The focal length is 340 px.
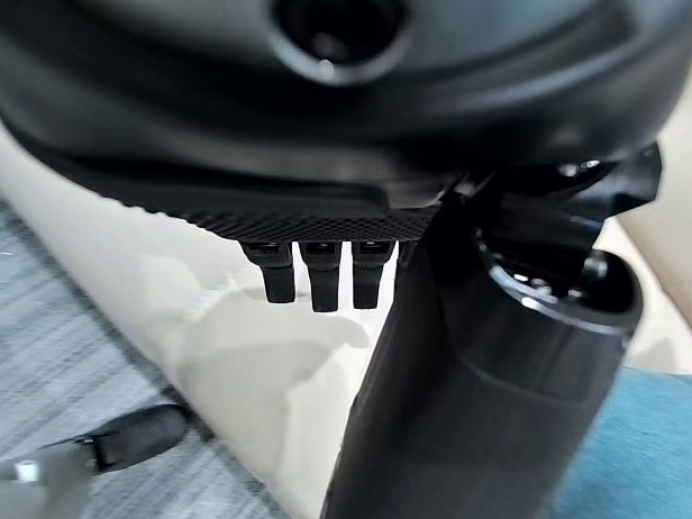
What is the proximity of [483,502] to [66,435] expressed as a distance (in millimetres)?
695

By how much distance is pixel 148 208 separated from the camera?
0.07 m

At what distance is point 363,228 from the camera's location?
8.9 centimetres

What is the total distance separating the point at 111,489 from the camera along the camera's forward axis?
528 mm

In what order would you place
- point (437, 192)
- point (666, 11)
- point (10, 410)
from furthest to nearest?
point (10, 410), point (437, 192), point (666, 11)

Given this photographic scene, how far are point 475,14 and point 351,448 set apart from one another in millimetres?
87

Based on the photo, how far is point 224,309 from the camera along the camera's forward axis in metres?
0.25

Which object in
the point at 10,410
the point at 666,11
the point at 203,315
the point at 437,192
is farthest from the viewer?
the point at 10,410

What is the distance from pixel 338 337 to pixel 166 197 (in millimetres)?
202

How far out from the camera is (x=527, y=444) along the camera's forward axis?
5.9 centimetres

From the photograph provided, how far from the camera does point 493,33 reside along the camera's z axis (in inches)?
1.57

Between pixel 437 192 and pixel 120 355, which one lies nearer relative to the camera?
pixel 437 192

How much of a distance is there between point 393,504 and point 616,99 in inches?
3.34

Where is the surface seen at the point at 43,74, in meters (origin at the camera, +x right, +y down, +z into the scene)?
(-0.039, -0.024, 0.046)

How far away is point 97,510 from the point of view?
516mm

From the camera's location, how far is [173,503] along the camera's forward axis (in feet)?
1.80

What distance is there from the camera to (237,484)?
1.914 feet

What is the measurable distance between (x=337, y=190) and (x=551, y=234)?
0.04 meters

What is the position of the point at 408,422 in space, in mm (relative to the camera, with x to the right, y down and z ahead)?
(12, 33, 66)

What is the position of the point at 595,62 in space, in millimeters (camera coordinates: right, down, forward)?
(31, -24, 41)

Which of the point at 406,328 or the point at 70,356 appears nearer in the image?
the point at 406,328

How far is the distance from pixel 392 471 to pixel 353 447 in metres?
0.01

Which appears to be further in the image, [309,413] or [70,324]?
[70,324]
